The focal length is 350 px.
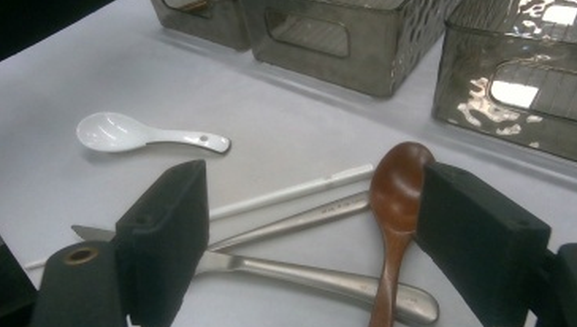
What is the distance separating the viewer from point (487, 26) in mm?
314

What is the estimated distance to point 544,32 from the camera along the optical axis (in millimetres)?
311

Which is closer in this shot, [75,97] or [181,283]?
[181,283]

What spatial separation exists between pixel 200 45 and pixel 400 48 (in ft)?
0.765

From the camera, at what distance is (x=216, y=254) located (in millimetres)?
206

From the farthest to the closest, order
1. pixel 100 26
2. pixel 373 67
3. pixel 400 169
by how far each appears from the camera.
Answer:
pixel 100 26
pixel 373 67
pixel 400 169

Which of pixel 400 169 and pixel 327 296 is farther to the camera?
pixel 400 169

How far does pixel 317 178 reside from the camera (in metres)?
0.243

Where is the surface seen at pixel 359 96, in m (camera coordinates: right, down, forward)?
(0.059, -0.057, 0.290)

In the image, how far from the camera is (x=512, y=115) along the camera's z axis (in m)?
0.220

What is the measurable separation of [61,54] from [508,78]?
49.4 cm

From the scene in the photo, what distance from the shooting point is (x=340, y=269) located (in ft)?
0.652

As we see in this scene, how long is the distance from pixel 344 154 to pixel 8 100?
0.382 meters

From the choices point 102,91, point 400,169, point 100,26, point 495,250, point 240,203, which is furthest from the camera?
point 100,26

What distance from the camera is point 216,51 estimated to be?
1.228ft

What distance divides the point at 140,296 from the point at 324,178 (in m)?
0.181

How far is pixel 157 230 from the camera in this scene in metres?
0.067

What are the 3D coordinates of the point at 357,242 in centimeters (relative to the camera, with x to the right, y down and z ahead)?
(4.1, 4.7, 20.8)

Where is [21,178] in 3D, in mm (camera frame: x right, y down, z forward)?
(-231, 13, 292)

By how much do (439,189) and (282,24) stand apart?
9.53 inches

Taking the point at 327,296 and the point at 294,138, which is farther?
the point at 294,138

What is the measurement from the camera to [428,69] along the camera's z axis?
0.981 feet
